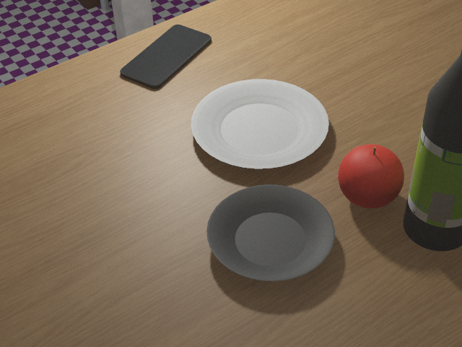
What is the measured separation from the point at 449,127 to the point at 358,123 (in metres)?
0.284

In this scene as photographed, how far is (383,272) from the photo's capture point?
2.788 feet

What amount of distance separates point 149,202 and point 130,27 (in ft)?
5.273

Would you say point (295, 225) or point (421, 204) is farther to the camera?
point (295, 225)

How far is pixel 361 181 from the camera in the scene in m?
0.874

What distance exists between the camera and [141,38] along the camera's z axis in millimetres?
1185

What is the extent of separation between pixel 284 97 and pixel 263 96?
28 millimetres

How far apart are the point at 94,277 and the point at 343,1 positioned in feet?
2.139

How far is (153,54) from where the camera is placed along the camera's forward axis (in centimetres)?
114.0

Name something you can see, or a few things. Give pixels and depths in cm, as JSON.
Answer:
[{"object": "phone", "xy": [165, 56], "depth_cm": 113.6}]

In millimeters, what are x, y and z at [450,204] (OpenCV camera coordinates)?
(234, 33, 816)

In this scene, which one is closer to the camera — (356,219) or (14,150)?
(356,219)

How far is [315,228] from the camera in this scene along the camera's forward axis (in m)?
0.883

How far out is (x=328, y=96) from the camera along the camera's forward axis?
1.073m

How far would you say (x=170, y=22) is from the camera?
121.7cm

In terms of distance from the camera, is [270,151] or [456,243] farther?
[270,151]

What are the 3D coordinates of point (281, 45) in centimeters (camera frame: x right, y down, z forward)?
(7.6, -19.3, 116.3)

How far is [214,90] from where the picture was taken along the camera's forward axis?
1062 millimetres
